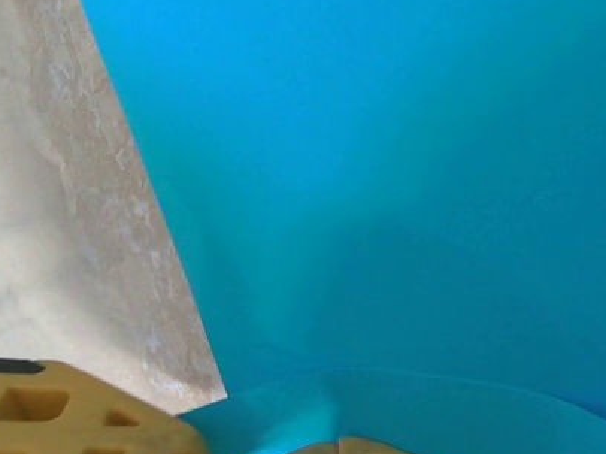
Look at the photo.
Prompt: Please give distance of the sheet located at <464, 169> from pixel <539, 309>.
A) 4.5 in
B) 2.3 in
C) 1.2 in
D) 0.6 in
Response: D

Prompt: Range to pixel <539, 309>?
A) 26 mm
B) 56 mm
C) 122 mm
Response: B

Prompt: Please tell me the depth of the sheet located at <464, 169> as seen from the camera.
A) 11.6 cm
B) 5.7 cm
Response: B

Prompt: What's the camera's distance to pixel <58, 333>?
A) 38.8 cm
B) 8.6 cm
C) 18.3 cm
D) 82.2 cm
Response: C

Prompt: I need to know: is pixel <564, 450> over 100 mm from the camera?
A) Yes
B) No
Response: B

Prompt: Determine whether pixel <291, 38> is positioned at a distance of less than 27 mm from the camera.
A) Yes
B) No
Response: B

